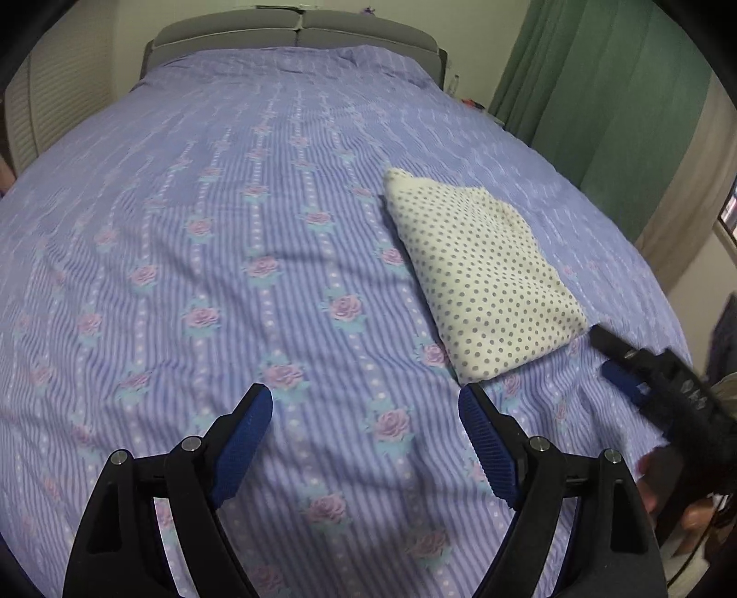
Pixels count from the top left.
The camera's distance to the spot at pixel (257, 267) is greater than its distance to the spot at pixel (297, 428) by 4.9 cm.
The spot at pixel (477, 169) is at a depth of 39.7 cm.
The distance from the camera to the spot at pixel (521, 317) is 18.9 cm.
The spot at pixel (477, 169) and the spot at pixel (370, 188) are 23.9 cm apart.
